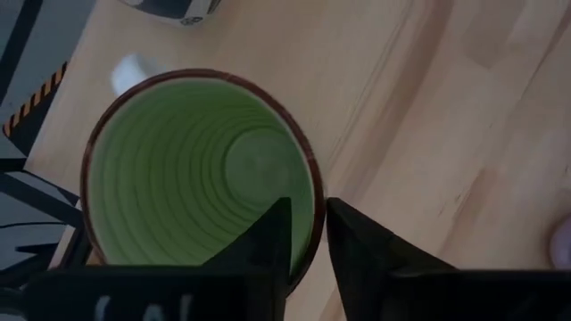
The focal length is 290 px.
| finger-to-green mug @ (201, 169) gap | 6.5 centimeters |
